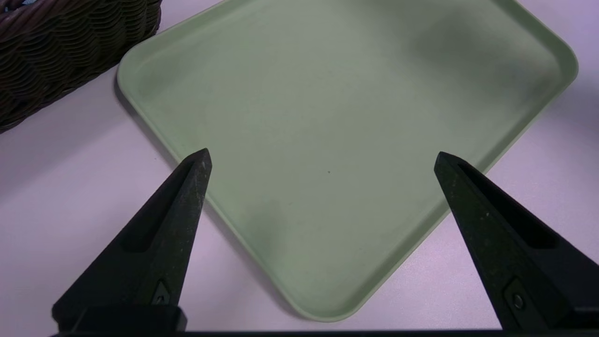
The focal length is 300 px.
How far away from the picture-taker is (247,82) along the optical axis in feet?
0.874

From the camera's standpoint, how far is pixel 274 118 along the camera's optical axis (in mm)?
258

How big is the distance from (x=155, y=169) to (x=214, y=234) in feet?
0.228

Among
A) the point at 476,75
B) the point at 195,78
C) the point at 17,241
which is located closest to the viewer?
the point at 17,241

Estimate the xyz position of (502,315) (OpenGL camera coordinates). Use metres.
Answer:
(0.056, -0.040, -0.083)

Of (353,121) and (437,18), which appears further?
(437,18)

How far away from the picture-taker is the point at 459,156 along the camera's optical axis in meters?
0.268

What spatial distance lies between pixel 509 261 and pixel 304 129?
0.196 m

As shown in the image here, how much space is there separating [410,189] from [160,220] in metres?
0.215

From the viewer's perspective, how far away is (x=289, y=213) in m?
0.234

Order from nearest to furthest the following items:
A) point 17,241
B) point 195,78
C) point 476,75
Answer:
point 17,241
point 195,78
point 476,75

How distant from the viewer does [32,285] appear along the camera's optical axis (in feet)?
0.650

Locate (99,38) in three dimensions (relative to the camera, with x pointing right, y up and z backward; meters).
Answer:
(-0.141, 0.093, -0.211)

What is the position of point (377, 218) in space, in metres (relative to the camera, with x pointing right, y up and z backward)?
(0.063, -0.038, -0.241)

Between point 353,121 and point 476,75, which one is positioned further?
point 476,75

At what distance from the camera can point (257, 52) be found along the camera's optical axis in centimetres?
27.8

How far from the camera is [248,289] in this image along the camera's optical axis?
0.703 feet

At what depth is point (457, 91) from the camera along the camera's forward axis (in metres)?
0.291

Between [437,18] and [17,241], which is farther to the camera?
[437,18]

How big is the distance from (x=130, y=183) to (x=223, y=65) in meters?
0.127

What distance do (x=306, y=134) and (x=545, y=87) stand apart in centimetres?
25.8

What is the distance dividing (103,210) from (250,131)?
12.4 centimetres

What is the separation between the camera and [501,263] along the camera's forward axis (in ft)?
0.268
